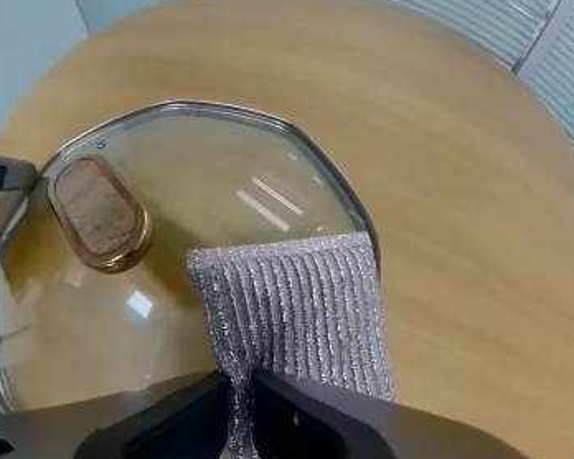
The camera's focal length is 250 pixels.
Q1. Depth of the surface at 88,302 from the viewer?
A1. Around 0.126 m

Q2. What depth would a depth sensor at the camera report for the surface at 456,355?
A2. Around 0.141 m

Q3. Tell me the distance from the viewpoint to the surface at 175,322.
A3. Around 0.130 m

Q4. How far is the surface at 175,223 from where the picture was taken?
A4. Around 0.160 m

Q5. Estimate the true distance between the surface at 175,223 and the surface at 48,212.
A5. Around 0.122 m

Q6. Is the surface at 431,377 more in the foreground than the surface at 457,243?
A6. Yes

